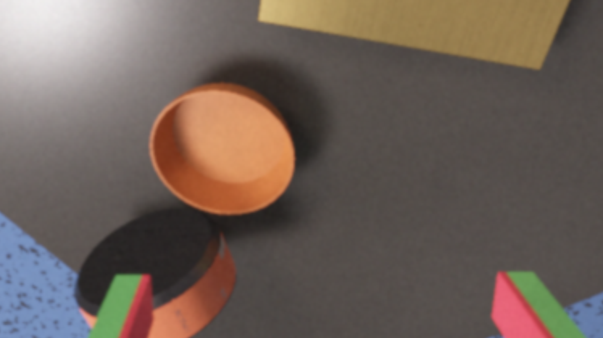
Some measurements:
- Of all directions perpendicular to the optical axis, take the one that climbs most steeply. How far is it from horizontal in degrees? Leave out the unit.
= 34
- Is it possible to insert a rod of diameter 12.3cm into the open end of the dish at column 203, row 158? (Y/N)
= N
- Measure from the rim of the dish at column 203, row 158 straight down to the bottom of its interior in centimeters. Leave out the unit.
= 2.0
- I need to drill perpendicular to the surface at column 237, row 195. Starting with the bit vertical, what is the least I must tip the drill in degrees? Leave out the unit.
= 72
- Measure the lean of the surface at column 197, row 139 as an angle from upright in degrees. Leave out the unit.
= 90
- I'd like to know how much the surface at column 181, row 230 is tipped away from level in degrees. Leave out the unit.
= 90
